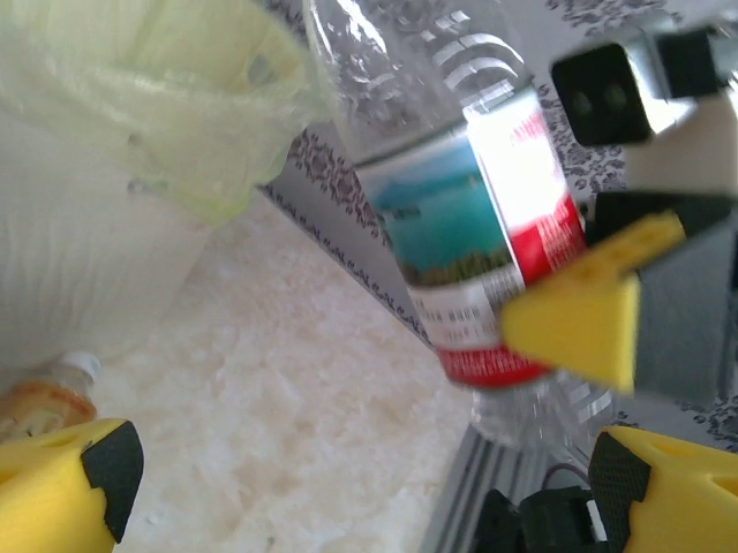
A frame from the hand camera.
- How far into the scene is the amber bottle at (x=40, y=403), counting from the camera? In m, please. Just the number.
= 0.312
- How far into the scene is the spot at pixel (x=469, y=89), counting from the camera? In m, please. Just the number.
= 0.130
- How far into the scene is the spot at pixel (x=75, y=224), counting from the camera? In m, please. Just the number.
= 0.270
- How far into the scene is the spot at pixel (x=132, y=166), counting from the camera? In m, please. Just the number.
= 0.249
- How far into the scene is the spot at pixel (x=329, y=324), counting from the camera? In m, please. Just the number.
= 0.621
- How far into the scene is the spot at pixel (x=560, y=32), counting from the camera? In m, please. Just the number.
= 0.544
